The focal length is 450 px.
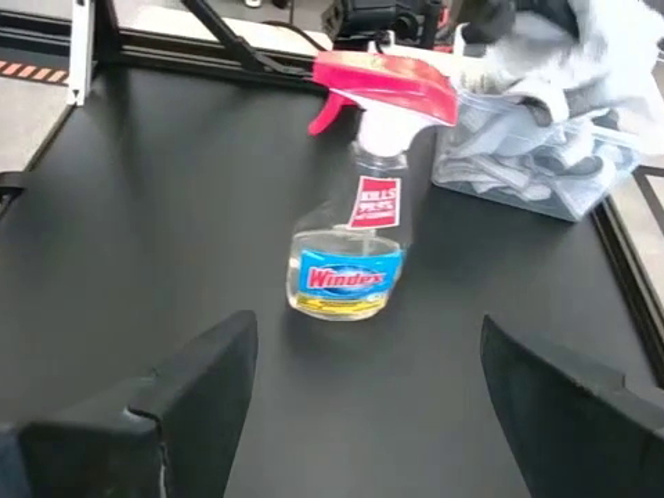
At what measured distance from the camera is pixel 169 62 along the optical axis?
68.0 cm

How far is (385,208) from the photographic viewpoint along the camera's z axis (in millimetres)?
334

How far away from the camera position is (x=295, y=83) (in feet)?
2.292

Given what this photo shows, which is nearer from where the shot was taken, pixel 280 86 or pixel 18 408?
pixel 18 408

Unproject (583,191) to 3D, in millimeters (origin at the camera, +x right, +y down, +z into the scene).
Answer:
(313, -72, 555)

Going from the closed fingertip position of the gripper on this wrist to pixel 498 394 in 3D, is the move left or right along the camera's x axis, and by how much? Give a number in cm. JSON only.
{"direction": "right", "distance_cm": 2.6}

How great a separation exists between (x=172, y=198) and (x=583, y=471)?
52.2 centimetres

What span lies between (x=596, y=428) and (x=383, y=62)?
0.246m

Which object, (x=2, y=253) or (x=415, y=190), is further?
(x=415, y=190)

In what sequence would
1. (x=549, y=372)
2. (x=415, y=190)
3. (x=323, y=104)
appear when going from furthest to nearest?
(x=323, y=104) > (x=415, y=190) > (x=549, y=372)

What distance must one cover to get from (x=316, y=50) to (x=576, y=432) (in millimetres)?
787

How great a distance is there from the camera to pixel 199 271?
1.554ft

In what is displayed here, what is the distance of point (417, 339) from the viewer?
1.511ft

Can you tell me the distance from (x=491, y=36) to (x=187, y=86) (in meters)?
0.441

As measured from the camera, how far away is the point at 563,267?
54.8 centimetres

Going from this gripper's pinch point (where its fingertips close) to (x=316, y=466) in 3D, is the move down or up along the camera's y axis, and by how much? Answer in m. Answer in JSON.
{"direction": "down", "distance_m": 0.165}

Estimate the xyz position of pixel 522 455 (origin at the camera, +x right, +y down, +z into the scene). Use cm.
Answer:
(3.8, 4.1, 8.8)

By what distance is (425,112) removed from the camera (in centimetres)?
27.4

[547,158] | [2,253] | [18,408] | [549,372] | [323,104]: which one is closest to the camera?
[549,372]

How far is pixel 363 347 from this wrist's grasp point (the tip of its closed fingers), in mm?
347

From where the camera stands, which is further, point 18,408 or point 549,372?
point 18,408

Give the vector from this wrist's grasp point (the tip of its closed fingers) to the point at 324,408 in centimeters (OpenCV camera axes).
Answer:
(-1.7, 12.6, 29.6)

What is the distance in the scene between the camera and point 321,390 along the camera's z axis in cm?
41.4

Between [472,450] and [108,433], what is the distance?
0.417 m

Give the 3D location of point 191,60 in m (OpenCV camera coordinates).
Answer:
(-0.217, -0.292, 0.688)

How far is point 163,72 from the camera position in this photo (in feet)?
2.236

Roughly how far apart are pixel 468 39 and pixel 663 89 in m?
3.051
